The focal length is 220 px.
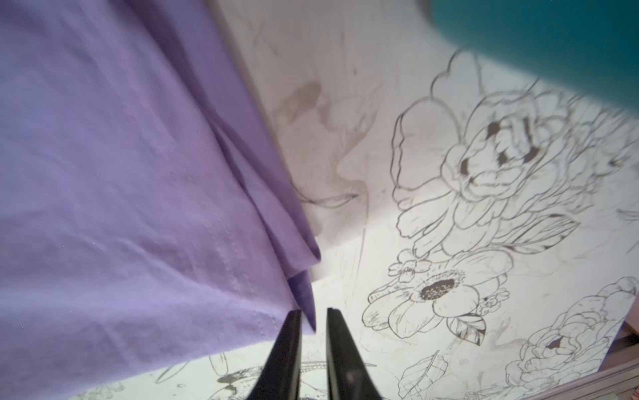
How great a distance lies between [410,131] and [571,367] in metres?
0.302

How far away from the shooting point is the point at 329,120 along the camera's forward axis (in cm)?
9.0

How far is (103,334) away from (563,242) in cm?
25.5

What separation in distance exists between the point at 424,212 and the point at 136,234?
5.02 inches

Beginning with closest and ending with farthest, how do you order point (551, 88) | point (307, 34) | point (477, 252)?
point (307, 34) < point (551, 88) < point (477, 252)

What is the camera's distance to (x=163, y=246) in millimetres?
86

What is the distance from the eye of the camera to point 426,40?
84mm

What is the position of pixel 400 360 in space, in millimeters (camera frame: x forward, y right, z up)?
(169, 65, -115)

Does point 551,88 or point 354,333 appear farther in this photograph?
point 354,333

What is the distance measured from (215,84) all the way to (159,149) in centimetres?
2.8

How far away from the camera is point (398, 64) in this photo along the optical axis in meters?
0.086

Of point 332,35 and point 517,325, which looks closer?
point 332,35

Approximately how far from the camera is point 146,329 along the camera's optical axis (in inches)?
4.01

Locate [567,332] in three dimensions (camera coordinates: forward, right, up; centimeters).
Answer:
(19.0, 21.5, -10.8)

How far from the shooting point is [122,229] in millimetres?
81

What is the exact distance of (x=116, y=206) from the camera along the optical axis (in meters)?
0.078

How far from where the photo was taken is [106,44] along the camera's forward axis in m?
0.065

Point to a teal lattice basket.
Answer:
[535,41]
